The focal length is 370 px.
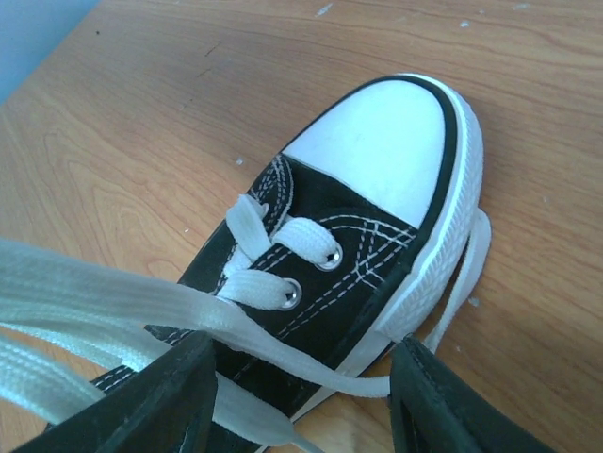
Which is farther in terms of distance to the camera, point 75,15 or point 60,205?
point 75,15

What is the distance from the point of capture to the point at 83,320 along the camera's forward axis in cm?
7.7

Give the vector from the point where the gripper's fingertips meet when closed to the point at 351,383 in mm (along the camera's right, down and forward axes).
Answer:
(14, 14, 17)

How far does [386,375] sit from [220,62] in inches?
9.73

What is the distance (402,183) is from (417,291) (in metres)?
0.033

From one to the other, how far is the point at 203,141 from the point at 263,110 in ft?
0.150

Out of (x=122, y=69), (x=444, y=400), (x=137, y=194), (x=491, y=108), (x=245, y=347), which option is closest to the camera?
(x=444, y=400)

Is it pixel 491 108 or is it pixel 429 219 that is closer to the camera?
pixel 429 219

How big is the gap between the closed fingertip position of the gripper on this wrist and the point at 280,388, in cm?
2.0

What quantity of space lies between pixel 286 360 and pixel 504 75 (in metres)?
0.149

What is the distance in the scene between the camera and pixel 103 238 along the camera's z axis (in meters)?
0.242

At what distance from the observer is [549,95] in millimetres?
146

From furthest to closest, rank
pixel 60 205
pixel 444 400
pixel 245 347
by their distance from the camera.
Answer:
pixel 60 205 → pixel 245 347 → pixel 444 400

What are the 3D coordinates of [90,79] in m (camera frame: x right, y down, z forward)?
(-0.221, -0.153, 0.383)

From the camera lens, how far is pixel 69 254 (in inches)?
9.87

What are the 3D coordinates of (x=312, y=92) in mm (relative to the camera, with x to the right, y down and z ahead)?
(6, -77, 213)

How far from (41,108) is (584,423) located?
0.521 meters

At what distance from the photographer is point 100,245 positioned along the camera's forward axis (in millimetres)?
239

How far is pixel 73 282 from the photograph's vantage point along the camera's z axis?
69 millimetres

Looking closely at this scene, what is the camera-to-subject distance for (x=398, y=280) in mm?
108

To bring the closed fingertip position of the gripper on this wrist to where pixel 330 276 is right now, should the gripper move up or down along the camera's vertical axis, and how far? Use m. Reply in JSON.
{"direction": "up", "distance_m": 0.019}

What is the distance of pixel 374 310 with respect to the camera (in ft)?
0.355

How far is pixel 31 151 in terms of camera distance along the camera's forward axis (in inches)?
14.44

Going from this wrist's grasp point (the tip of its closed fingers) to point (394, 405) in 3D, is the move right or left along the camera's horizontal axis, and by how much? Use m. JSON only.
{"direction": "right", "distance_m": 0.023}

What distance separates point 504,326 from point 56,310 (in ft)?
0.404

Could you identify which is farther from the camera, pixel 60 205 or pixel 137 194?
pixel 60 205

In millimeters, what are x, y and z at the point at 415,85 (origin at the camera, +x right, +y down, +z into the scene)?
(39, -48, 125)
